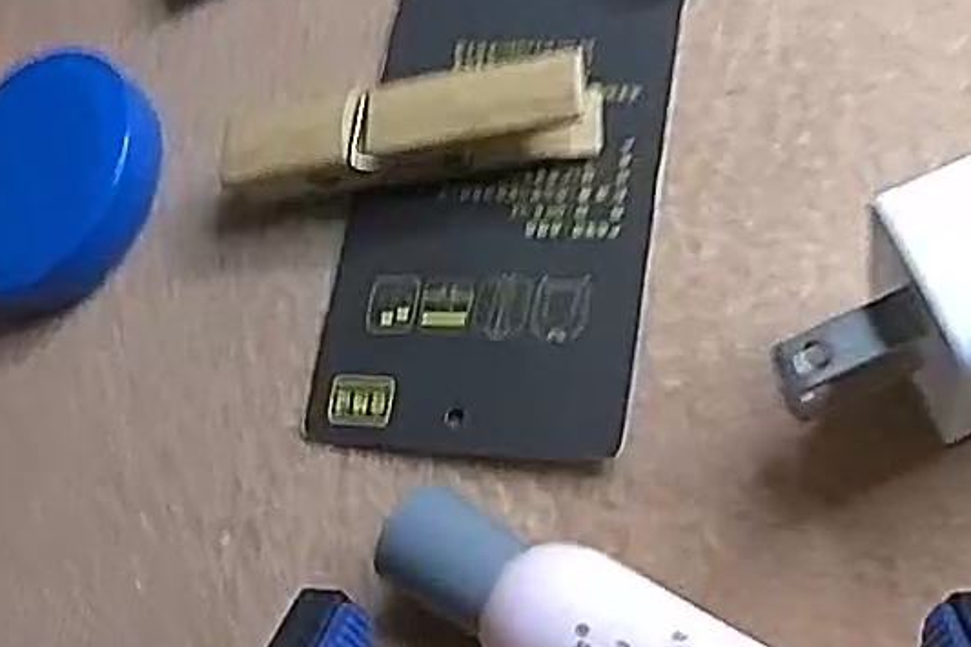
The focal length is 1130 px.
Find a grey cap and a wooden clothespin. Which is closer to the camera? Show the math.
Grey cap: at (445, 551), depth: about 13.7 cm
Wooden clothespin: at (410, 135), depth: about 16.1 cm
Depths: 13.7 < 16.1
Answer: grey cap
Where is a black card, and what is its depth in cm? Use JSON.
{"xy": [516, 190], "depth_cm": 16.8}
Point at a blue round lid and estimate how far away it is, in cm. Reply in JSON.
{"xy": [37, 190], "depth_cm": 17.7}
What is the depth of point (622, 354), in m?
0.155
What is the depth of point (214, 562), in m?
0.158
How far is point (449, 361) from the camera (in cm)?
16.1
